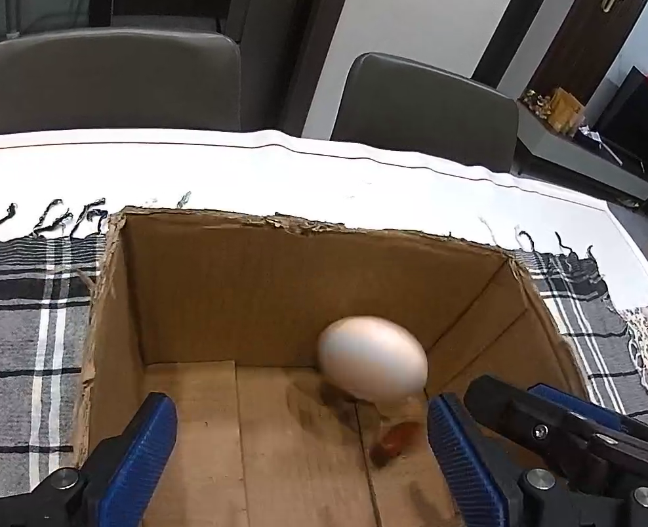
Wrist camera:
Give me the range from the camera to the point at column 565, row 197. A rough figure will do.
71 centimeters

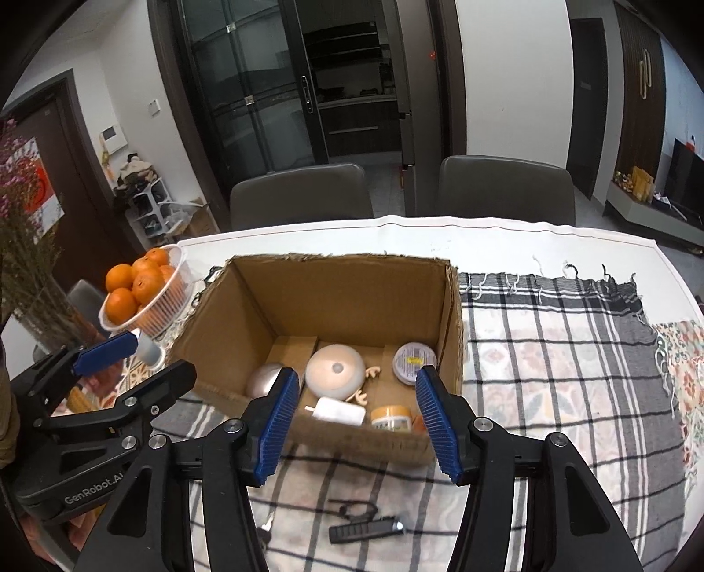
Give me the range from the camera to the point at column 385, row 519. A rough figure will do.
19 centimeters

